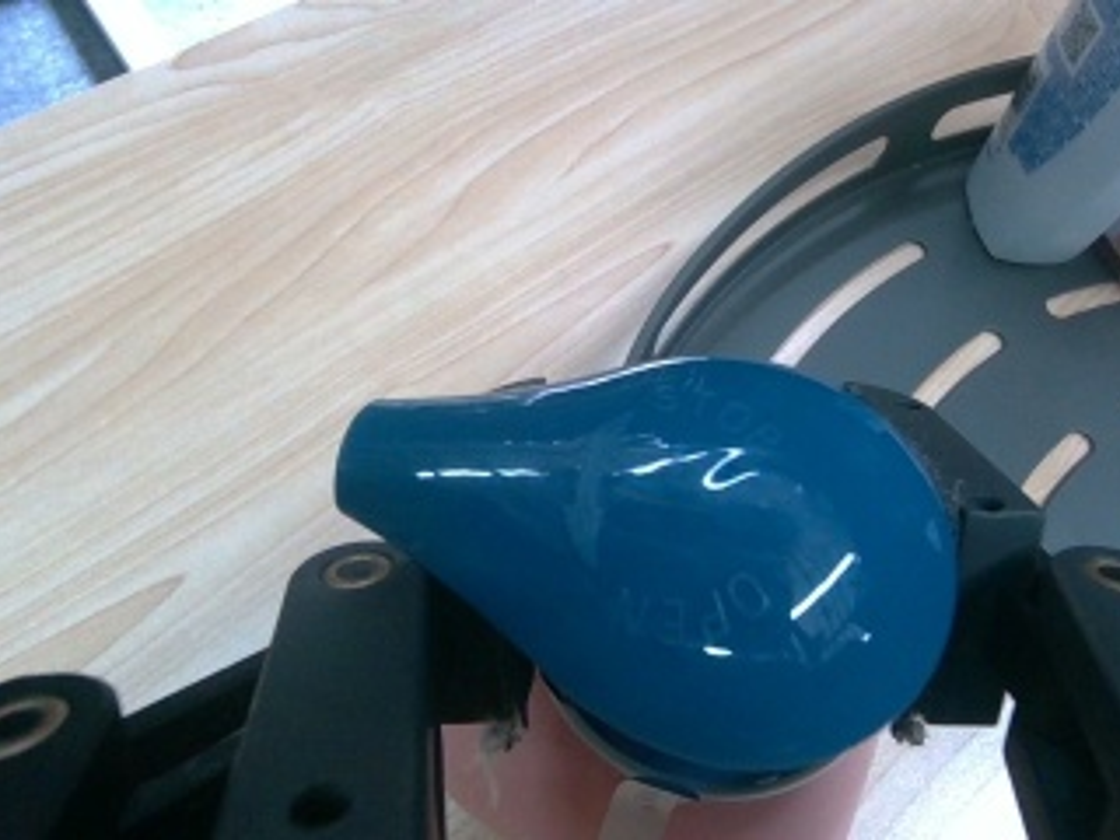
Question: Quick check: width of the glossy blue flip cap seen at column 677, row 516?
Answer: 4.7 cm

